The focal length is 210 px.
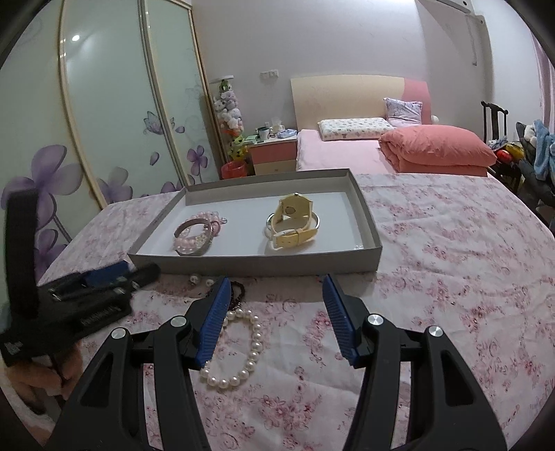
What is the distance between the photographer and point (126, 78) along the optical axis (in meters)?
0.86

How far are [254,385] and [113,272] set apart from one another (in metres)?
0.18

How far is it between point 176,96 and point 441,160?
75.61 inches

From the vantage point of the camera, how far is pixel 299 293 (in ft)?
0.67

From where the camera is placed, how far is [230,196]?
392 millimetres

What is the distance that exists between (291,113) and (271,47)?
30.06 inches

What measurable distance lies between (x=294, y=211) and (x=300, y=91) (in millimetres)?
1967

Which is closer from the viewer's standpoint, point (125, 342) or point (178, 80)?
point (125, 342)

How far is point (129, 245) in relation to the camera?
1.080ft

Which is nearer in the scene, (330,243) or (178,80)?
(330,243)

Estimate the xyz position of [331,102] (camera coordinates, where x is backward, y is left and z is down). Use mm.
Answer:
(-1783, -526, -1190)

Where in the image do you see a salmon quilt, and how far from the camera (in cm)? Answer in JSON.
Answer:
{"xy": [437, 149], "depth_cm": 83.3}

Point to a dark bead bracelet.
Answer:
[238, 295]

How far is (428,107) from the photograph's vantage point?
5.116ft

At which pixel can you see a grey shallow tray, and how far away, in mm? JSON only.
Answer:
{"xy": [250, 261], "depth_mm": 213}

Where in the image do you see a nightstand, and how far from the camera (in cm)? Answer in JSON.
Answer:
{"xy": [274, 153], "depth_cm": 189.6}

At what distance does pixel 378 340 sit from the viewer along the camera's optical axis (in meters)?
0.06

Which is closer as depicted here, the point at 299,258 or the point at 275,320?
the point at 275,320

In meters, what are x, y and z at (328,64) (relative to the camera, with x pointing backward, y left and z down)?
(-1.611, -0.496, -1.570)

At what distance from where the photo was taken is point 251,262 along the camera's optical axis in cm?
21.4

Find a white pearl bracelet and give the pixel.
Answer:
[243, 347]

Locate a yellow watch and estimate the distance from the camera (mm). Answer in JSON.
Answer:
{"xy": [295, 222], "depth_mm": 289}

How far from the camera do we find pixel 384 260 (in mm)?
217
